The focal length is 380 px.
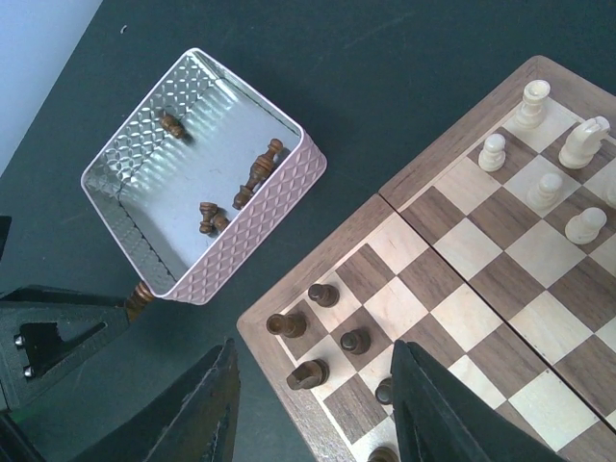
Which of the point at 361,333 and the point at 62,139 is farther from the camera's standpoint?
the point at 62,139

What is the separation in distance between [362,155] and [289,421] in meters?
0.211

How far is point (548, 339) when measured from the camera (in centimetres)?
20.5

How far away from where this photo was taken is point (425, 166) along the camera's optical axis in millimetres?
259

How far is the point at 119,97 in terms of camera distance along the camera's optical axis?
0.454 m

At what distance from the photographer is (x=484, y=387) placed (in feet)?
0.691

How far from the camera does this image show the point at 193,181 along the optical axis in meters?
0.367

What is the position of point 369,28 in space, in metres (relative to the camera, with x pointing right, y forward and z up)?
(0.059, 0.341, 0.186)

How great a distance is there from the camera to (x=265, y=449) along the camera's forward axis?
0.890 ft

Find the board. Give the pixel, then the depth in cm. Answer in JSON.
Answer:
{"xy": [322, 262], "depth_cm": 26.9}

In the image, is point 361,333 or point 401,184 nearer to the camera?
point 361,333

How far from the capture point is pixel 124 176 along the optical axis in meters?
0.390

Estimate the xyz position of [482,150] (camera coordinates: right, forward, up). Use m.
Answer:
(0.112, 0.236, 0.051)

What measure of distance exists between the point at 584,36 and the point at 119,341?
0.453 meters

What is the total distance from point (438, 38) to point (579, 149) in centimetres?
16.2

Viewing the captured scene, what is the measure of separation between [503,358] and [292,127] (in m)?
0.227

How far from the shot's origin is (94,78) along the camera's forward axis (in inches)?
19.11

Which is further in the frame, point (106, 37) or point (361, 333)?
point (106, 37)
